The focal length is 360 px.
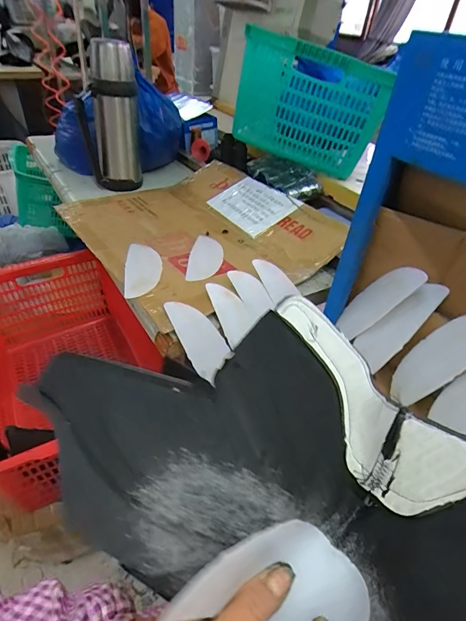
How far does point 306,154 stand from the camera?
3.180 feet

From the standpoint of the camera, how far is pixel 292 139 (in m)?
0.949

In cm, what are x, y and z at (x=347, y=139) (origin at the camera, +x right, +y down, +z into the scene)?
(28.7, -42.7, 91.1)

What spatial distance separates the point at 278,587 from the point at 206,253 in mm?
585

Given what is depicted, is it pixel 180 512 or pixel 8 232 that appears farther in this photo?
pixel 8 232

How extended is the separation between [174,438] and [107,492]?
0.046 m

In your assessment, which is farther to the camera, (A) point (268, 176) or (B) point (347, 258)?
(A) point (268, 176)

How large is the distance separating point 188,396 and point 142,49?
2.707m

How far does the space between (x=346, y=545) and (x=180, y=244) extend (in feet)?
2.080

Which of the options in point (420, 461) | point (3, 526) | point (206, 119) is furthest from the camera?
point (206, 119)

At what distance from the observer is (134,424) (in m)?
0.221

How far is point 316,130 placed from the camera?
0.914m

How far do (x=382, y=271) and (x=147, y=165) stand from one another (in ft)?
2.963

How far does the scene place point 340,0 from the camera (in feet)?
4.182

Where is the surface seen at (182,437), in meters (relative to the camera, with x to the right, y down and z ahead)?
(-0.031, 0.078, 0.224)

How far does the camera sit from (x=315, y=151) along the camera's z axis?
37.58 inches

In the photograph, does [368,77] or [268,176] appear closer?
[368,77]

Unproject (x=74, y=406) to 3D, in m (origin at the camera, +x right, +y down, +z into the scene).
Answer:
(-0.092, 0.055, 0.211)

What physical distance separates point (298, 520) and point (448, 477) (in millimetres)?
98

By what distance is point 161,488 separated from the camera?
20.7 centimetres

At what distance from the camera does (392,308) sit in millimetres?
559

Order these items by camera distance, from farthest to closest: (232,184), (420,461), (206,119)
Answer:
(206,119) → (232,184) → (420,461)

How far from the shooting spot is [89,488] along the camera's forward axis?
0.645 ft
